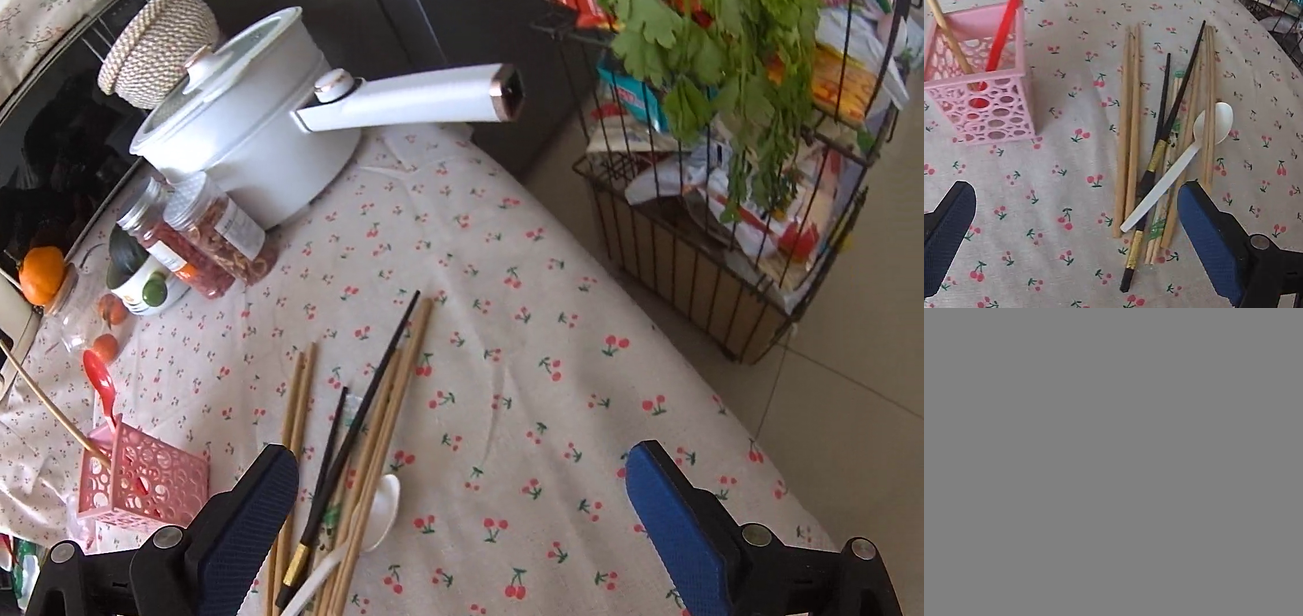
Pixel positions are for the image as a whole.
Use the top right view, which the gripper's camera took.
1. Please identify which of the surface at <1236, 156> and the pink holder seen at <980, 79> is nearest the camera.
The pink holder seen at <980, 79> is the nearer one.
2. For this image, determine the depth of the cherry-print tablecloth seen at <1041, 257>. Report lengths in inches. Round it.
The cherry-print tablecloth seen at <1041, 257> sits about 8 in away.
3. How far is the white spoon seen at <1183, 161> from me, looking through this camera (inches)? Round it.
That's 10 in.
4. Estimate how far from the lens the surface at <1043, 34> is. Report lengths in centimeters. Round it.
30 cm, roughly.
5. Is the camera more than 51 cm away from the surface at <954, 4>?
no
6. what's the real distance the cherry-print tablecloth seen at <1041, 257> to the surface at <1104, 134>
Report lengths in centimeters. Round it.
12 cm
